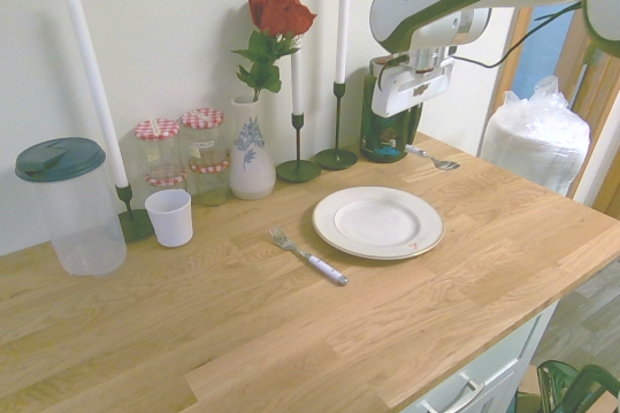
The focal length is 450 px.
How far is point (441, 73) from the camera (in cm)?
85.2
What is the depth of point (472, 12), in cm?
63.9
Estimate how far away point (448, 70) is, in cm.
85.6
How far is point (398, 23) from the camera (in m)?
0.618
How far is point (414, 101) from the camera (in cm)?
83.5
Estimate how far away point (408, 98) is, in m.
0.818
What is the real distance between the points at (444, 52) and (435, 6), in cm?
25.8
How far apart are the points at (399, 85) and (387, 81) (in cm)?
3.7
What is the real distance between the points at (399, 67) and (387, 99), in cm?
6.2
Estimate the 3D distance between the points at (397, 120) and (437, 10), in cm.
32.1
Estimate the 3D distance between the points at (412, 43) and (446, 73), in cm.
25.0
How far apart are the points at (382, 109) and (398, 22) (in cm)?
18.3
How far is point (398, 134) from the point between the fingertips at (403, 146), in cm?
3.6
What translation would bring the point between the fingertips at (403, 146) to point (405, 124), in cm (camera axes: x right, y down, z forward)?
-0.9, -3.0, -5.2
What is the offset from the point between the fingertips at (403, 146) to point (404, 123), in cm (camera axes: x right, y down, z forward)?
-1.2, -3.2, -5.5
